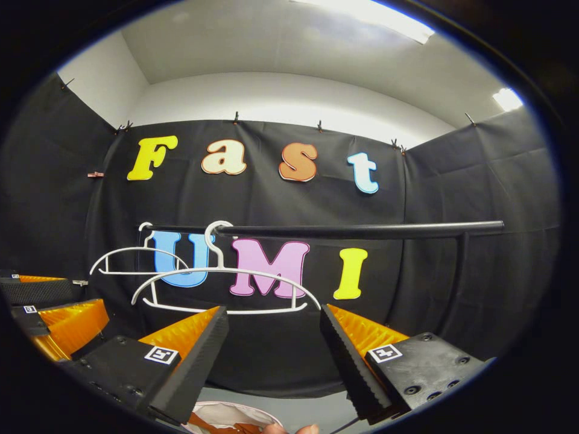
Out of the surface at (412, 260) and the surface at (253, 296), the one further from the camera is the surface at (412, 260).
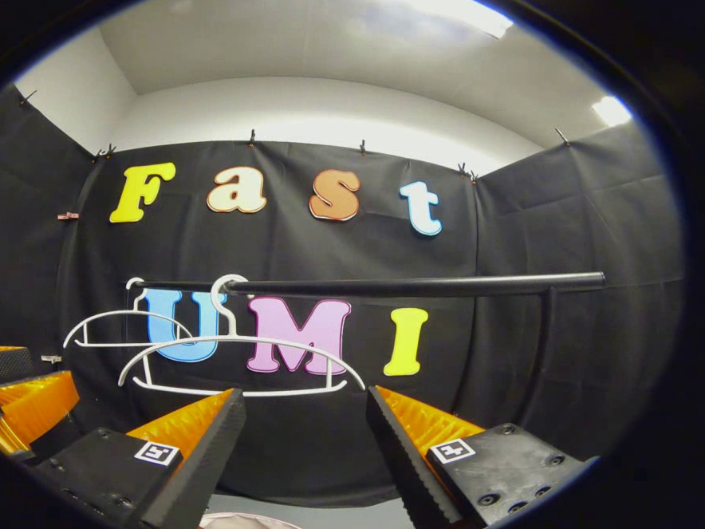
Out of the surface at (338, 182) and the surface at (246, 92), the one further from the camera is the surface at (246, 92).
